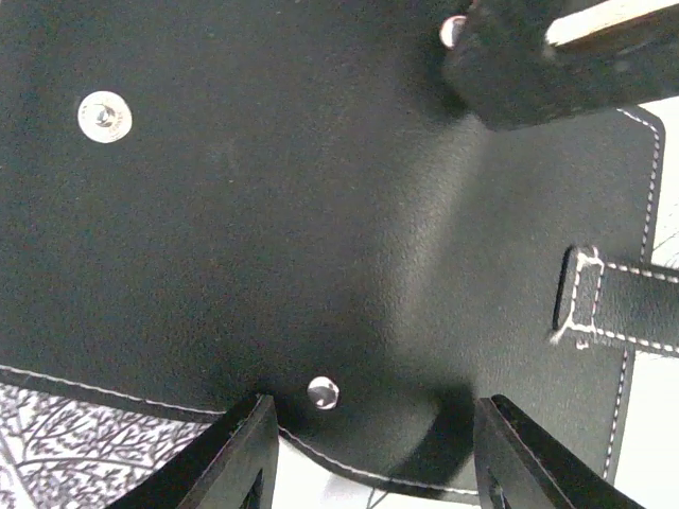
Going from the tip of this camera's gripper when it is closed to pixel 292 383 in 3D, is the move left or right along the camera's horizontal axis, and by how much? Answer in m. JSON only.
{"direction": "left", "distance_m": 0.018}

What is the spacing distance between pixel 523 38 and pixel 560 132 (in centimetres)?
5.8

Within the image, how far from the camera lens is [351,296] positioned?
0.099 metres

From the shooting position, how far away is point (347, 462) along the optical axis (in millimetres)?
98

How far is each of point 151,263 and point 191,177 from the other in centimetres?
1.9

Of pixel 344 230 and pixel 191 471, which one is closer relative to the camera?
pixel 191 471

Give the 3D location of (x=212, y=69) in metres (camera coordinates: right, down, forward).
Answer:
(-0.026, -0.039, 0.097)

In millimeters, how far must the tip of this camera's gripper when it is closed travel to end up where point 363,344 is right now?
16

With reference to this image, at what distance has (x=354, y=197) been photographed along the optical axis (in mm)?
101

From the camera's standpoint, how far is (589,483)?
2.29 inches

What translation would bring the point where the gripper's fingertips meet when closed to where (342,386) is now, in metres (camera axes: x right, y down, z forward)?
(-0.007, -0.006, 0.003)

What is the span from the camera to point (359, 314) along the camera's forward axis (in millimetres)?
99

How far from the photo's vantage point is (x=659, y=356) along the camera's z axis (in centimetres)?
11.6

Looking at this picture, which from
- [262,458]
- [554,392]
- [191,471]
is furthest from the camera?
[554,392]

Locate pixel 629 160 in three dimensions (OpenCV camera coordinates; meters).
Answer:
(0.078, -0.025, 0.118)

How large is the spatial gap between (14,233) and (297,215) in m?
0.053

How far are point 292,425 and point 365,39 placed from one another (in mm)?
87

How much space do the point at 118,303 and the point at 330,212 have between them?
46 millimetres

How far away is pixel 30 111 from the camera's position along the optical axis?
90 mm

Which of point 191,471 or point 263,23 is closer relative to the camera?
point 191,471

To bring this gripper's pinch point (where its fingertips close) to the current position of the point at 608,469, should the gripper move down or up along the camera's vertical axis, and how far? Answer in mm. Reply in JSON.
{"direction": "down", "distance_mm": 20}

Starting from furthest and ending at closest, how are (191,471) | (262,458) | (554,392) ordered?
(554,392)
(262,458)
(191,471)

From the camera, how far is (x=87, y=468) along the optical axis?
9.4 centimetres

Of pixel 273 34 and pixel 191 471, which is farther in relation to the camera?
pixel 273 34

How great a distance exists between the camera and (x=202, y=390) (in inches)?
3.70

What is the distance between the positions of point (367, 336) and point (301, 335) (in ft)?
0.046

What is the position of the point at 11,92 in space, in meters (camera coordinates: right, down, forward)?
(-0.062, -0.031, 0.090)
